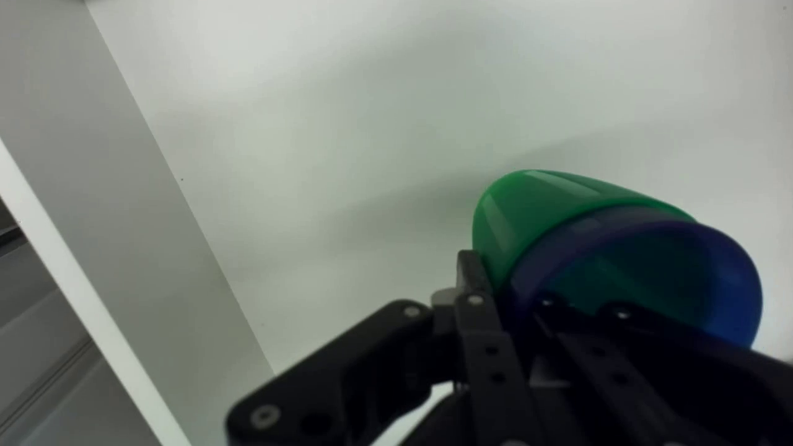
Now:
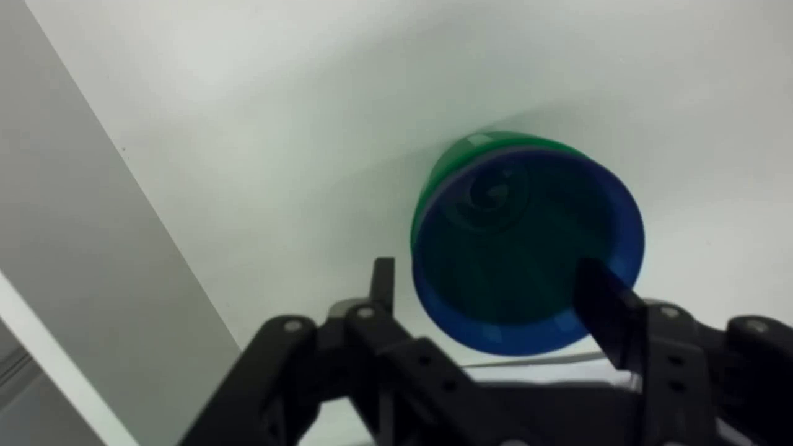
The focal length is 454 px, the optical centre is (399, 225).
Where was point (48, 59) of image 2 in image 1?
[124, 101]
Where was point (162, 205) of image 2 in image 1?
[210, 232]
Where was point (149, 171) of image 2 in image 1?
[202, 201]
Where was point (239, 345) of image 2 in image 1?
[268, 361]
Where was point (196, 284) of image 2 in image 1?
[235, 304]
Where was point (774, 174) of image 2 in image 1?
[754, 229]
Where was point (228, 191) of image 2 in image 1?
[273, 221]
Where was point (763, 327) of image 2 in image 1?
on the gripper
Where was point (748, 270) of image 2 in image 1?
hidden
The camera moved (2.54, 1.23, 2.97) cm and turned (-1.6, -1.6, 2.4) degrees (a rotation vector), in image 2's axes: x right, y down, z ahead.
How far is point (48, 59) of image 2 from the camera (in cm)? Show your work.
Match in image 1: (124, 101)
Lens distortion: small
Without the rotation = (124, 101) rotated by (1.6, 1.6, -2.4) degrees = (134, 101)
Disparity in x = 134 - 48 = 86 px
Pixels from centre = 134 - 399 = -265 px
Depth = (focal length * move right - pixels from centre * move ahead) / disparity = (454 * 2.54 - (-265) * 2.97) / 86 = (1153.16 - (-787.05)) / 86 = 1940.21 / 86 = 22.6 cm
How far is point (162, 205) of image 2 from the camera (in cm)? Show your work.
Match in image 1: (210, 232)
Lens distortion: small
Without the rotation = (210, 232) rotated by (1.6, 1.6, -2.4) degrees = (225, 227)
Disparity in x = 225 - 162 = 63 px
Pixels from centre = 225 - 399 = -174 px
Depth = (focal length * move right - pixels from centre * move ahead) / disparity = (454 * 2.54 - (-174) * 2.97) / 63 = (1153.16 - (-516.78)) / 63 = 1669.94 / 63 = 26.5 cm
